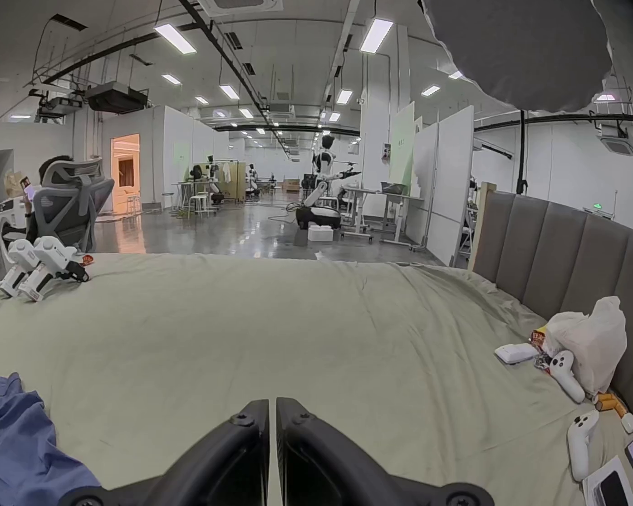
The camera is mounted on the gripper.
nearest to cam (the surface at 99,155|the surface at 368,402) ... surface at 368,402
Euclidean distance the surface at 447,304 to the surface at 481,157 (centimeters) ... 814.4
the surface at 110,221 distance from viewpoint (centimeters) ... 461.1
the surface at 368,402 distance from the surface at 111,406 (centimeters) ... 35.7
farther from viewpoint the surface at 111,406 vs the surface at 447,304 ... surface at 447,304
